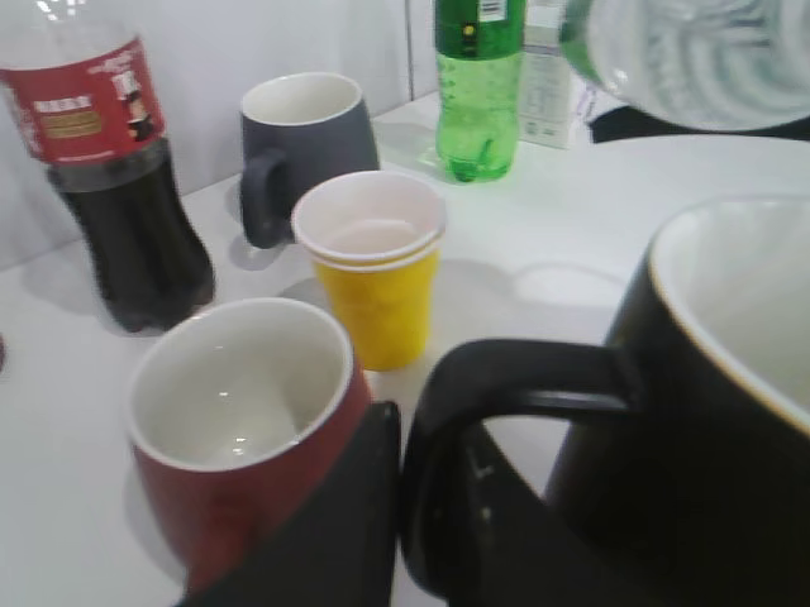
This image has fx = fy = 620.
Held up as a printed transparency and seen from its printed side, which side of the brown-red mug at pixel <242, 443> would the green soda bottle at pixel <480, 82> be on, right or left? right
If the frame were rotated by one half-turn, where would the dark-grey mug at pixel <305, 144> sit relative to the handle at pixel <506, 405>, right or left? right
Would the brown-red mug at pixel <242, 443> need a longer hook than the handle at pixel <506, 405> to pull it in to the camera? yes
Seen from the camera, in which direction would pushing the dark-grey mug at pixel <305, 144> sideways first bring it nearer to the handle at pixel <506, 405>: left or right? right
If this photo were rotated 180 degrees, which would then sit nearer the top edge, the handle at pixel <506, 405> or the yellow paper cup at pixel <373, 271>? the handle
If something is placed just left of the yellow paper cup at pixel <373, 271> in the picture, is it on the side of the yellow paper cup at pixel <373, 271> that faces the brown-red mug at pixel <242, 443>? yes
